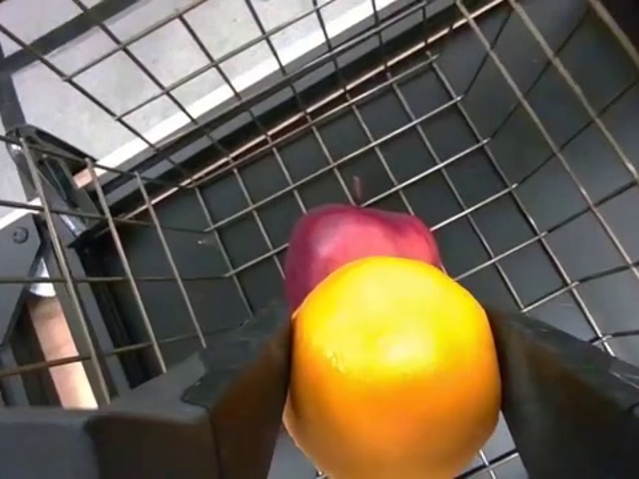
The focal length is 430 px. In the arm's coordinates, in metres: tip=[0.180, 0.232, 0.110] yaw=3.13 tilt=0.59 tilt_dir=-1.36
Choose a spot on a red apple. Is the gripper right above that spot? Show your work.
Red apple: pixel (360, 244)
Going straight down, the gripper lands at: (389, 318)
Offset right in the image ~ -0.012 m
Offset up in the image ~ 0.030 m
Image right, in the arm's axes = (cos(yaw), sin(yaw)) = (cos(3.13), sin(3.13)) = (-1.000, 0.012)
Image up, in the arm's axes = (-sin(yaw), cos(yaw)) = (-0.012, -1.000)
Move = offset right * image right + offset up * image up = -0.012 * (-1.000, 0.012) + 0.030 * (-0.012, -1.000) = (0.012, -0.030) m
New position = tip + move = (0.180, 0.232) + (0.012, -0.030) = (0.192, 0.202) m
Distance to move = sqrt(0.012**2 + (-0.030)**2) = 0.032 m
Lined up (within 0.02 m)? 0.032 >= 0.02, so no
